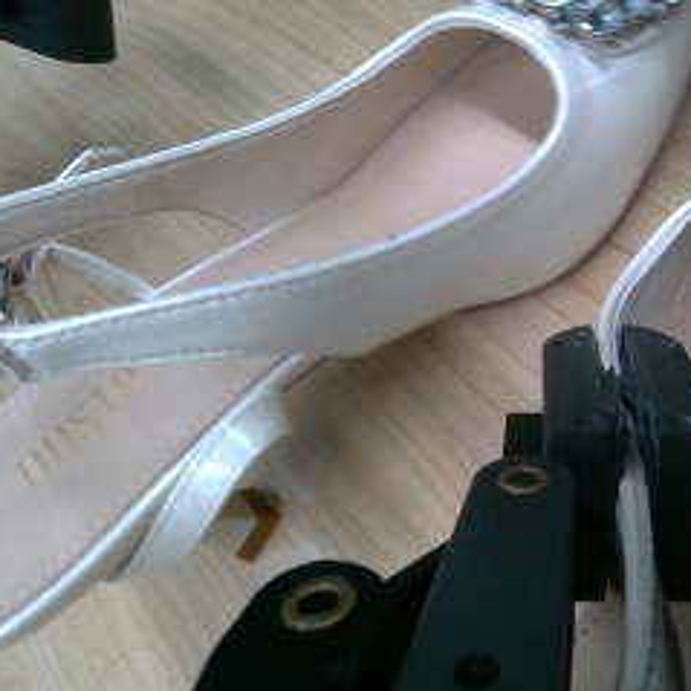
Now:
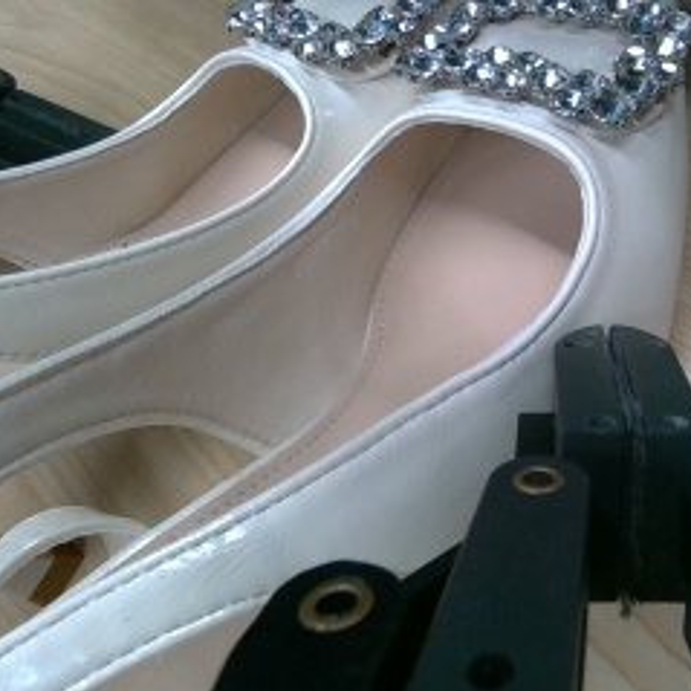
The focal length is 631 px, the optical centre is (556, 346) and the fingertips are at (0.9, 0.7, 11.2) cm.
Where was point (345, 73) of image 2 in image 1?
[599, 47]
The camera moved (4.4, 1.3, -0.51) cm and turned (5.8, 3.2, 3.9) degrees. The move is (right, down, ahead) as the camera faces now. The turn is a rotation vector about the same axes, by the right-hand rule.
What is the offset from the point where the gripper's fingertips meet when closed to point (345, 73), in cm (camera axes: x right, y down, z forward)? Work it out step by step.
Match in image 1: (599, 47)
Lens distortion: small
Without the rotation = (599, 47) rotated by (-5.8, -3.2, -3.9) degrees = (545, 121)
Disparity in x = 545 - 345 = 200 px
Pixels from centre = 545 - 556 = -11 px
Depth = (focal length * move right - pixels from centre * move ahead) / disparity = (631 * 4.4 - (-11) * (-0.51)) / 200 = (2776.4 - 5.61) / 200 = 2770.79 / 200 = 13.9 cm
Right of the camera = (x - centre x) * depth / focal length = (345 - 556) * 13.9 / 631 = -4.6 cm
Down from the camera = (y - centre y) * depth / focal length = (73 - 346) * 13.9 / 631 = -6.0 cm
From the fingertips = (right, down, depth) - fingertips = (-4.6, -6.0, 13.9) - (0.9, 0.7, 11.2) = (-5.5, -6.7, 2.7) cm
Between the fingers? no
